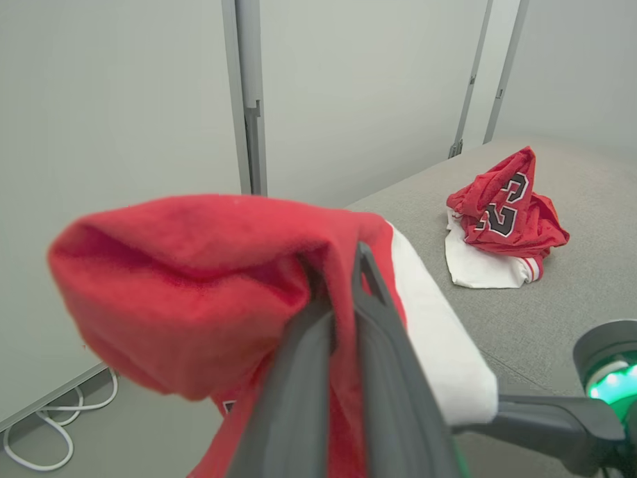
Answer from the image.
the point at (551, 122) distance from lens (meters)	1.178
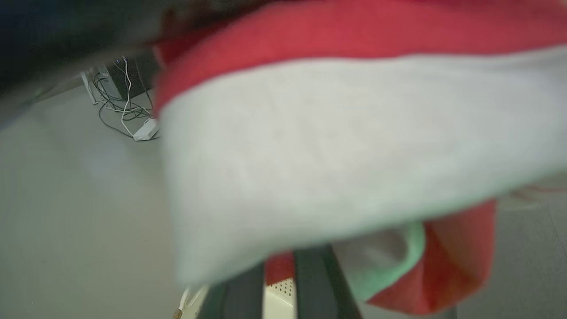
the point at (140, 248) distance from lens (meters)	0.653
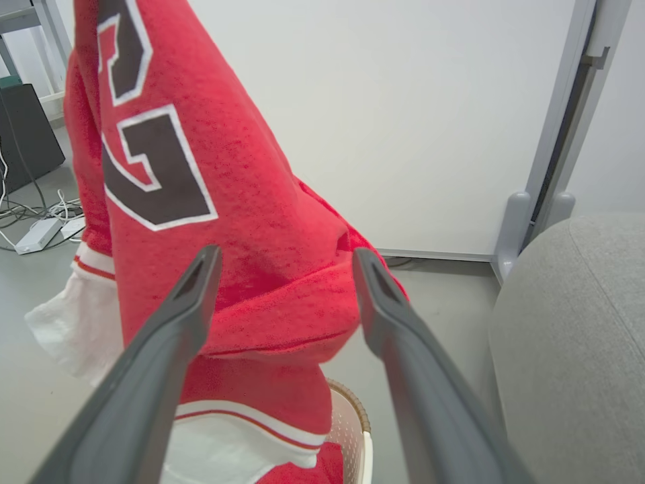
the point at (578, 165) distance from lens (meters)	0.646
